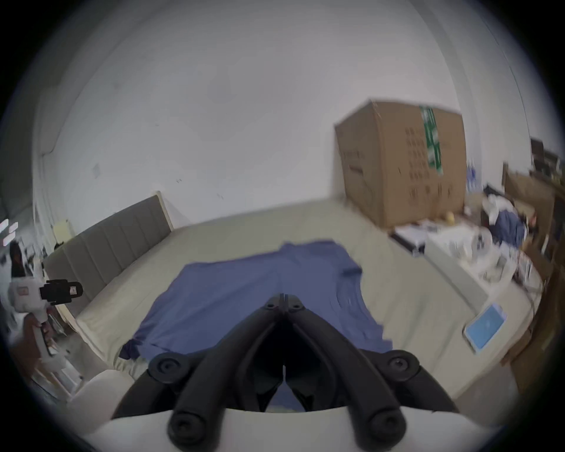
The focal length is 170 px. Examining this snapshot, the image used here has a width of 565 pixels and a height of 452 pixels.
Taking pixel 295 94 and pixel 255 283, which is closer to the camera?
pixel 255 283

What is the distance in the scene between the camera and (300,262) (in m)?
0.548

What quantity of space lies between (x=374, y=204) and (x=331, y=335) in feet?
2.345

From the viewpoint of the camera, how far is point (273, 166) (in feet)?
3.728

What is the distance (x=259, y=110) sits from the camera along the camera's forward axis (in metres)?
0.977

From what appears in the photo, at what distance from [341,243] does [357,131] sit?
50.5 centimetres

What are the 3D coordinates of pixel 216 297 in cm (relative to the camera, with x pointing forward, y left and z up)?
(45.5, 19.9, -21.8)

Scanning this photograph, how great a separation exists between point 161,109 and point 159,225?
1.029 m

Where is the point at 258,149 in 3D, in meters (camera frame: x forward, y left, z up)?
(1.093, 0.165, 0.540)

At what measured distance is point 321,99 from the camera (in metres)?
0.915

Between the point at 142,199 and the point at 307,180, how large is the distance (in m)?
1.591

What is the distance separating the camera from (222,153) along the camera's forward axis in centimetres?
111.4

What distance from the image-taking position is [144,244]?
982 mm

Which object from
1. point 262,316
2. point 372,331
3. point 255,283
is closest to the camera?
point 262,316

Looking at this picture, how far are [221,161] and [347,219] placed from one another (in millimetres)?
968

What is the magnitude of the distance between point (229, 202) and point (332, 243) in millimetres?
924

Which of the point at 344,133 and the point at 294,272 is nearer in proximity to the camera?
the point at 294,272

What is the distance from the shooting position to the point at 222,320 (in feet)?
1.217

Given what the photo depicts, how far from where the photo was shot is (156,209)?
3.827 feet

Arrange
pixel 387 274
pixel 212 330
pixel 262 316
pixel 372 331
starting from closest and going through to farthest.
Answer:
pixel 262 316 < pixel 372 331 < pixel 212 330 < pixel 387 274

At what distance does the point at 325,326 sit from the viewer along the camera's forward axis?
70 mm

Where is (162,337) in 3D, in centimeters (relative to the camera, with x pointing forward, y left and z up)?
(30.9, 32.2, -29.8)

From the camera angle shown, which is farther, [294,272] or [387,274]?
[294,272]
